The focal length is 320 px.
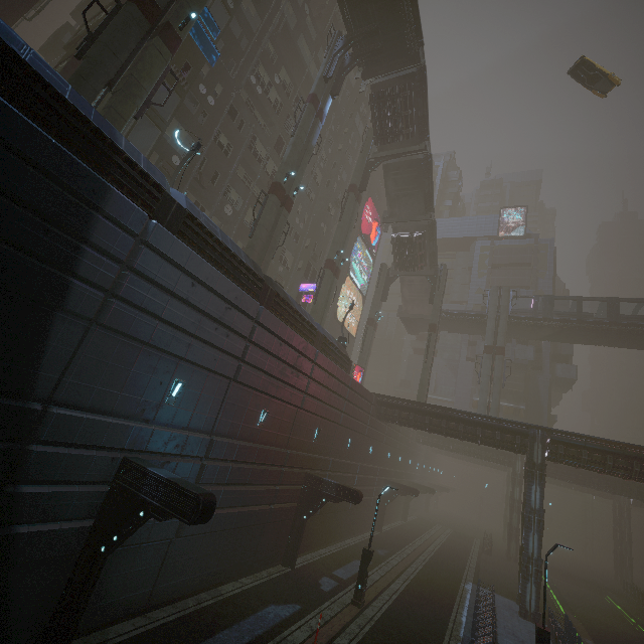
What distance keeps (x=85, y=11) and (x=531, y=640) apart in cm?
3620

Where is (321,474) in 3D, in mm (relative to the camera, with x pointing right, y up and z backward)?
(-34, -10172, -21484)

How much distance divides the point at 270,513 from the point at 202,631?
19.9 ft

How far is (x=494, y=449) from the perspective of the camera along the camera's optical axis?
135ft

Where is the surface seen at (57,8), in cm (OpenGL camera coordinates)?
(-6552, 7775, -7988)

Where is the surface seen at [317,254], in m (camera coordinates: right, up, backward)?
(-0.53, 7.91, -37.50)

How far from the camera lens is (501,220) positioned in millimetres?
62125

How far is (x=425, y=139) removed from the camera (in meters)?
30.9

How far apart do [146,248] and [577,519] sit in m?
87.2

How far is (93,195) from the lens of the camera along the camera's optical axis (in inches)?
339

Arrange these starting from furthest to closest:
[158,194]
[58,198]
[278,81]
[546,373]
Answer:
[546,373], [278,81], [158,194], [58,198]

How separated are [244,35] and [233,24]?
1.05 m

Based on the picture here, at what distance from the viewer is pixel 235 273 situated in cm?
1409

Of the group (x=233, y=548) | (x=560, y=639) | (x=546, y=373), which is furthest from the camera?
(x=546, y=373)

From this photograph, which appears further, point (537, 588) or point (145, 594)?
point (537, 588)

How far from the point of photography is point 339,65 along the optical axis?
27.9 m

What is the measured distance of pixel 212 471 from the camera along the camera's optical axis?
43.0ft

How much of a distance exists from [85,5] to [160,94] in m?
25.6

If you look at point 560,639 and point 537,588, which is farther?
point 537,588

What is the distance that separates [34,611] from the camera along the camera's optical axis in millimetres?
8398

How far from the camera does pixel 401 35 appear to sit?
2597 centimetres

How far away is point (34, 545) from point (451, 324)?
147 feet
